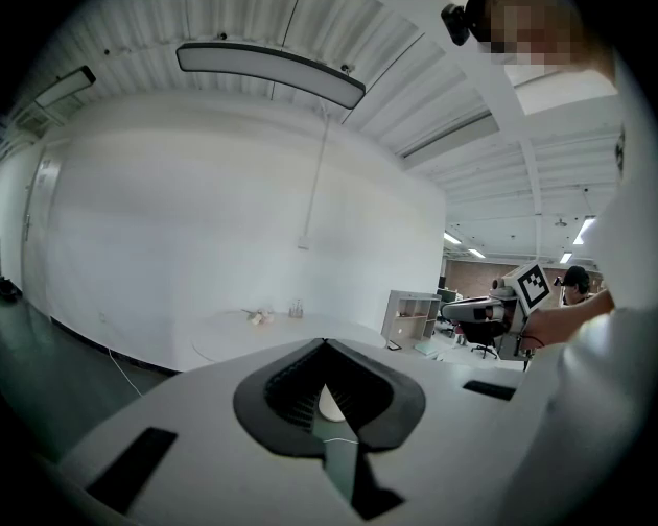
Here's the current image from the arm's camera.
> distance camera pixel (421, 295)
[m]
1.810 m
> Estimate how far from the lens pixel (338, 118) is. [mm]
1300 mm
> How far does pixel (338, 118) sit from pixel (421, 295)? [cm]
226.9 cm
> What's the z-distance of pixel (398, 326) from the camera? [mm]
1756 mm
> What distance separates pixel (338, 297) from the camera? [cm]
142.9 cm
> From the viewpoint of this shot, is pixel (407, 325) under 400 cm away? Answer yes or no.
yes
